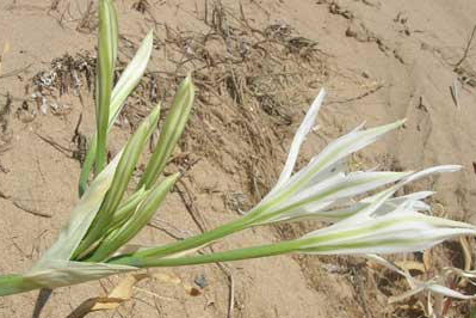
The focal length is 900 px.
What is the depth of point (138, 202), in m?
0.373
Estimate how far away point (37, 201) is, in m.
0.515
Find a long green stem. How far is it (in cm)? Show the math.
Position in the image: (210, 256)
Endpoints: (110, 263), (298, 246)
Size in pixels = √((298 − 110)² + (263 − 246)²) = 189 px
Actual size ≈ 7.5 cm
Distance from the camera = focal length × actual size / size in pixels = 900 × 7.5 / 189 = 35.7 cm
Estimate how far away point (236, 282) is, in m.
0.536
